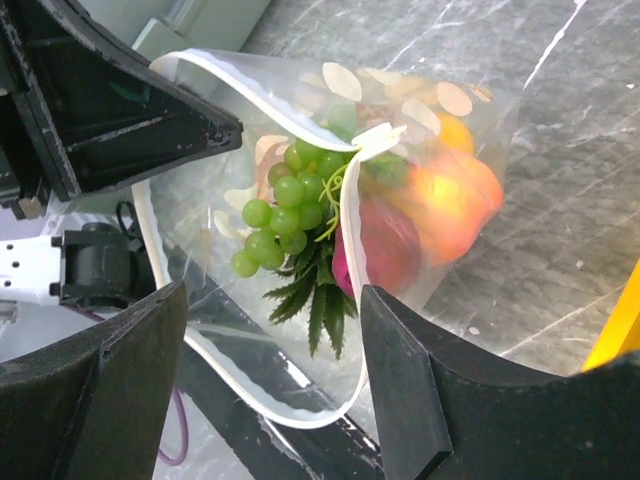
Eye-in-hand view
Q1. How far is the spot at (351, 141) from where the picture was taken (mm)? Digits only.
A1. 184

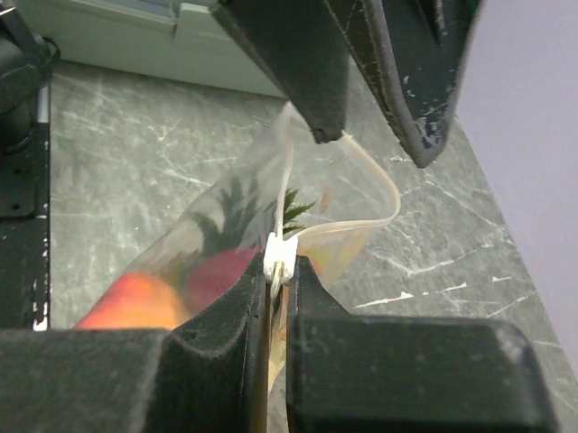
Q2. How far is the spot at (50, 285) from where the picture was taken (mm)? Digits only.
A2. 378

